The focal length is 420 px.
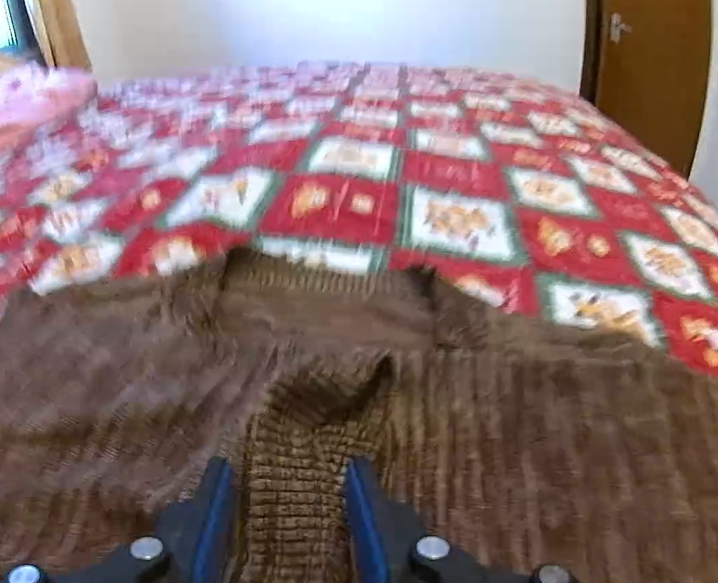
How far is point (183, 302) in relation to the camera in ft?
0.649

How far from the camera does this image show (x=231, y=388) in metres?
0.148

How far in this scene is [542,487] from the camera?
120mm

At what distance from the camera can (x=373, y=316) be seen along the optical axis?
0.654 feet

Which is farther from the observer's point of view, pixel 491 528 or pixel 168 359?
pixel 168 359

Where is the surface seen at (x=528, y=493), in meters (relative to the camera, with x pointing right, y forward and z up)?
(0.060, 0.119, -0.064)

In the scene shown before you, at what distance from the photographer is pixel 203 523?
0.073m

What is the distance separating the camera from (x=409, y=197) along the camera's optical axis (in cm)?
31.6

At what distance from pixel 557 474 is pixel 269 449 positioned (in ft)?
0.332

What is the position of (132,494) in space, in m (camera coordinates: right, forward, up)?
(-0.074, 0.110, -0.066)

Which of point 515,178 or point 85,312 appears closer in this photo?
point 85,312

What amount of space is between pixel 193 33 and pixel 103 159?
164.1cm

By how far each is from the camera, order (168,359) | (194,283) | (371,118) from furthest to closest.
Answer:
1. (371,118)
2. (194,283)
3. (168,359)

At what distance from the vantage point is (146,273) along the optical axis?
239 millimetres

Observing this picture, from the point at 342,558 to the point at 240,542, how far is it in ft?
0.102

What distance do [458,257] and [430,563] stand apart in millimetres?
207

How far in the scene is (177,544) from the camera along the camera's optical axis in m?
0.065

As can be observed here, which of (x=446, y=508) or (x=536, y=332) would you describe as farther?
(x=536, y=332)

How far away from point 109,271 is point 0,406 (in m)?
0.128

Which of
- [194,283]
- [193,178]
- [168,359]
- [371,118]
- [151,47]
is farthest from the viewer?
[151,47]

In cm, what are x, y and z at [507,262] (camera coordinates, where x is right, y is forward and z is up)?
(9.4, 25.1, 2.1)

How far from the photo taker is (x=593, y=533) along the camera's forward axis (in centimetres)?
10.6

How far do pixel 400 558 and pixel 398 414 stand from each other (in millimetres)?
74
